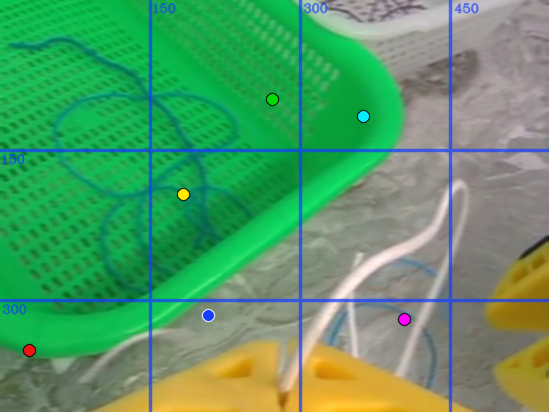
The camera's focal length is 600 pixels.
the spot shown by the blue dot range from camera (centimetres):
35.2
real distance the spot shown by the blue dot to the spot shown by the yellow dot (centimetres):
7.9
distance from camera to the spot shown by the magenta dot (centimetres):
37.3
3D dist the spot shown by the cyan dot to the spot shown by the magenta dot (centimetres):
12.7
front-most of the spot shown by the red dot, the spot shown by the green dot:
spot shown by the red dot
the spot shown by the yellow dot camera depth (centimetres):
38.3
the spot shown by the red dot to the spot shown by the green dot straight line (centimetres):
24.5
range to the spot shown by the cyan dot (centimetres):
35.0
